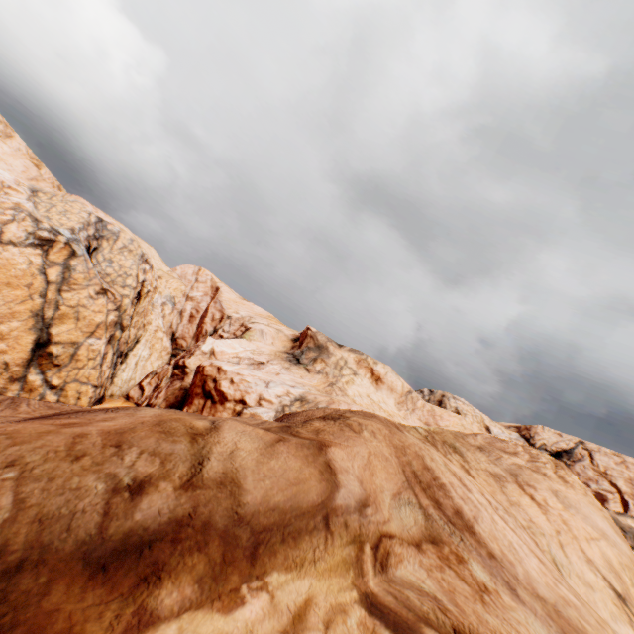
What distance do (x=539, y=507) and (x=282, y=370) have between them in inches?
1067

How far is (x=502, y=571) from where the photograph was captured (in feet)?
15.6

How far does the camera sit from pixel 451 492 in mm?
6172

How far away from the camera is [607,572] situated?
6.57 metres

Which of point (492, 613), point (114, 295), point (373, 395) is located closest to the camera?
point (492, 613)

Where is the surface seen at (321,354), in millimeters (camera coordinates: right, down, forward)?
(537, 4475, 38188)

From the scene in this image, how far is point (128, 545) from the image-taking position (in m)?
3.04

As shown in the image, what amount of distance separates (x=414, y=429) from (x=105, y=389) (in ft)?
102

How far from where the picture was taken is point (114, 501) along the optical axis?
10.9ft

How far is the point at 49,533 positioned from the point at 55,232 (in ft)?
94.9

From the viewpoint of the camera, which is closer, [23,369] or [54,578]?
[54,578]

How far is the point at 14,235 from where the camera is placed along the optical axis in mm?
22047

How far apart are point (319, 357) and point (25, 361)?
25.8 meters

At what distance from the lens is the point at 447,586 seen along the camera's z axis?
162 inches

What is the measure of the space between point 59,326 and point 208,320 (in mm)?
18489

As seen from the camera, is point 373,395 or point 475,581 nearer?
point 475,581

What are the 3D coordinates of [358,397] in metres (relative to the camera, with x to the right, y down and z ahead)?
(4.20, 8.25, 32.38)

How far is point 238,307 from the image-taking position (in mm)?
45125

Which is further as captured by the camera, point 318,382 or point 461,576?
point 318,382

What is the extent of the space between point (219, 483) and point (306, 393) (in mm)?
23327

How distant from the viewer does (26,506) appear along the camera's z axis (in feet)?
10.2

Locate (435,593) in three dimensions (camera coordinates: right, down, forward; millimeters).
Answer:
(1461, 3417, 3912)

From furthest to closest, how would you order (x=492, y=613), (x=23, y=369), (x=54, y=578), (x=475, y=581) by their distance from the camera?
(x=23, y=369), (x=475, y=581), (x=492, y=613), (x=54, y=578)
